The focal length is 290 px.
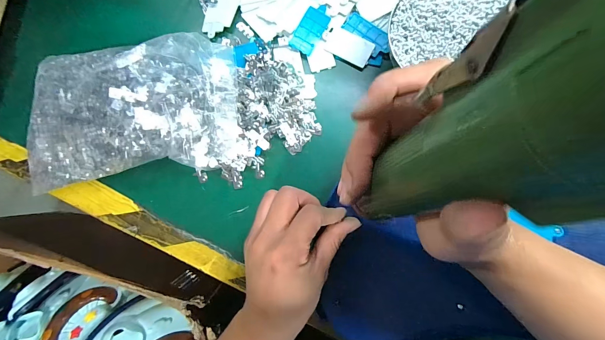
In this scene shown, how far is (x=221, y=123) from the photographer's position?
346 millimetres

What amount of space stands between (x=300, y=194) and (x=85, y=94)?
0.28 m

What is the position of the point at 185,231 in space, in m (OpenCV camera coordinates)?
(-0.143, 0.076, 0.352)

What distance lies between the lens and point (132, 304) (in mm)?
600

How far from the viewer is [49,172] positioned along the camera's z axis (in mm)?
350

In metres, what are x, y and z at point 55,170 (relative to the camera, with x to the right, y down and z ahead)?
(-0.300, 0.001, 0.350)

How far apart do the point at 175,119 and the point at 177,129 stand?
0.037 feet

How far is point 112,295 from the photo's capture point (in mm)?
644

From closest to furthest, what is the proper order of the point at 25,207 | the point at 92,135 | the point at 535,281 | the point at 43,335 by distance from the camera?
the point at 535,281 < the point at 92,135 < the point at 43,335 < the point at 25,207

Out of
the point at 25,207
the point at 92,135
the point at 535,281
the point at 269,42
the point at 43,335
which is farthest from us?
the point at 25,207

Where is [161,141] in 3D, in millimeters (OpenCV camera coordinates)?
(-166, -34, 338)

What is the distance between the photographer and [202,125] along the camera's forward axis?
1.132ft

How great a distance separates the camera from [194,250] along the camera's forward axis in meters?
0.34

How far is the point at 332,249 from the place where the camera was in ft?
0.82

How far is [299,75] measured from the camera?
36.6 centimetres

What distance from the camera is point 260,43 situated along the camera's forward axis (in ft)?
1.23

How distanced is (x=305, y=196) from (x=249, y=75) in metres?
0.19

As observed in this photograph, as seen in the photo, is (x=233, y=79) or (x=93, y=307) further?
(x=93, y=307)

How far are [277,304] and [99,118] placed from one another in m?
0.29

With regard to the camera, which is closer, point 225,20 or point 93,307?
point 225,20

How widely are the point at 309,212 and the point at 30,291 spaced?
0.79m

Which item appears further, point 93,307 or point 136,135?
point 93,307

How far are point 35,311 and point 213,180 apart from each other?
0.63 m
